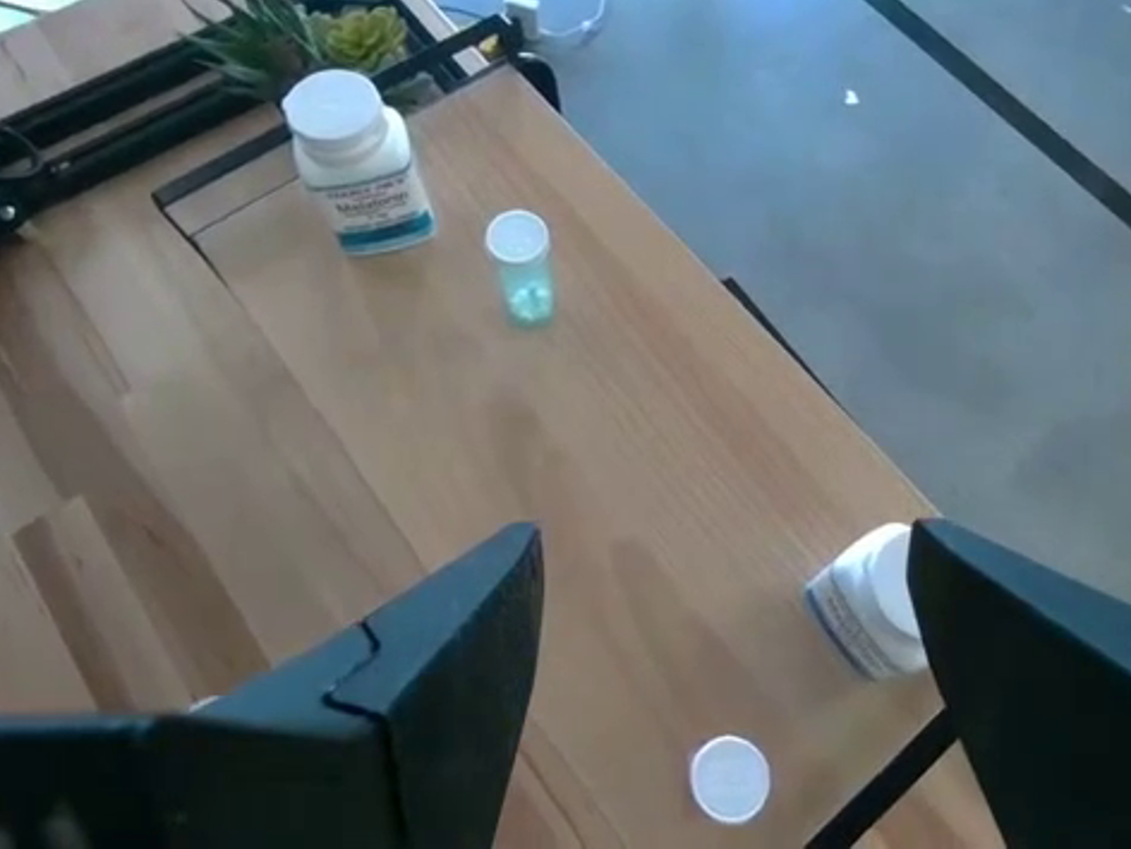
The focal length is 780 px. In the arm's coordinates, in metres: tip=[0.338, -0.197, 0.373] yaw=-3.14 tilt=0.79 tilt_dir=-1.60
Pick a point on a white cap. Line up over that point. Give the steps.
White cap: pixel (732, 775)
Going straight down, the gripper lands at: (675, 698)
Offset right in the image ~ 0.016 m
Offset up in the image ~ -0.030 m
Image right, in the arm's axes = (cos(yaw), sin(yaw)) = (cos(-3.14), sin(-3.14)) = (-1.000, -0.002)
Image up, in the arm's axes = (-sin(yaw), cos(yaw)) = (0.002, -1.000)
Move = offset right * image right + offset up * image up = 0.016 * (-1.000, -0.002) + (-0.030) * (0.002, -1.000) = (-0.016, 0.030) m
Goal = tip + move = (0.338, -0.197) + (-0.016, 0.030) = (0.322, -0.167) m
Length of the move = sqrt((-0.016)**2 + 0.030**2) = 0.034 m
Already lined up (within 0.02 m)? 0.034 >= 0.02, so no
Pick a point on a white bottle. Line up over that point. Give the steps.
White bottle: pixel (353, 154)
Going straight down, the gripper lands at: (675, 698)
Offset right in the image ~ -0.140 m
Offset up in the image ~ 0.209 m
Image right, in the arm's axes = (cos(yaw), sin(yaw)) = (cos(-3.14), sin(-3.14)) = (-1.000, -0.002)
Image up, in the arm's axes = (-sin(yaw), cos(yaw)) = (0.002, -1.000)
Move = offset right * image right + offset up * image up = -0.140 * (-1.000, -0.002) + 0.209 * (0.002, -1.000) = (0.140, -0.209) m
Goal = tip + move = (0.338, -0.197) + (0.140, -0.209) = (0.478, -0.406) m
Length of the move = sqrt(0.140**2 + (-0.209)**2) = 0.252 m
Already lined up (within 0.02 m)? 0.252 >= 0.02, so no
